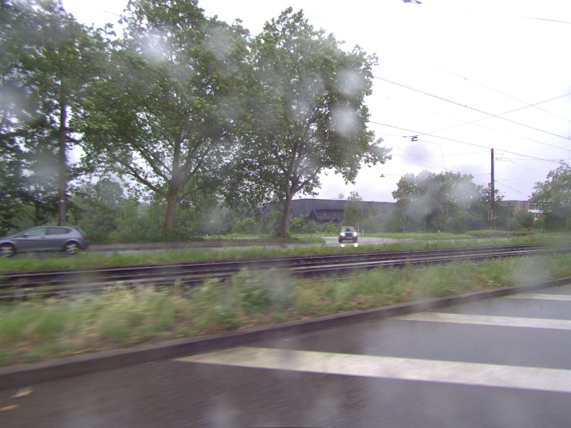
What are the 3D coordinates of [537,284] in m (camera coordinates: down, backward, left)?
(1.53, -7.89, -5.68)

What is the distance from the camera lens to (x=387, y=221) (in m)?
68.1

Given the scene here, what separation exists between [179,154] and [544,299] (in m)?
27.6

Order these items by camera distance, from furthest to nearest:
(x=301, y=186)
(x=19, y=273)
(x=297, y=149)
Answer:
(x=301, y=186) > (x=297, y=149) > (x=19, y=273)

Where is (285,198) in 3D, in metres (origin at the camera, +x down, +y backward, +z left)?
(-1.41, -33.22, 0.02)

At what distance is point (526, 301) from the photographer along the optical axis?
7698 mm

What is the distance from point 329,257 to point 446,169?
209ft

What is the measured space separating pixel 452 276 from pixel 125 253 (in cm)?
956

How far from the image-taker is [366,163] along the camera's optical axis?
29793 mm

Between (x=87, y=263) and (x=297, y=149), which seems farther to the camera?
(x=297, y=149)

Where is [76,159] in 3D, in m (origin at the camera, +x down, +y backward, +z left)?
(-4.37, -29.46, 17.46)

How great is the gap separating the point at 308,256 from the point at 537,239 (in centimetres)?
2102

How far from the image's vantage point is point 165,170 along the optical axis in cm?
3274

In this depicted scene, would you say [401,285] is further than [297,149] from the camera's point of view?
No

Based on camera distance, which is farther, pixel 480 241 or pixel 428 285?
pixel 480 241

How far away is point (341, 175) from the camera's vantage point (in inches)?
1578

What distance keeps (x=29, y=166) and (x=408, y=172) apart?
60212 mm

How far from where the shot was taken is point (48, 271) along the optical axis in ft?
30.5

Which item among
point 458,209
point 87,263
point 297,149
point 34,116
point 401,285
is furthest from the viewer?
point 458,209

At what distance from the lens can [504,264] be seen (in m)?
8.44

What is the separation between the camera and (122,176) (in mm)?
33666

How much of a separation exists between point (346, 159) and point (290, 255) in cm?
2295

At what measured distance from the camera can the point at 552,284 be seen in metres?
8.07
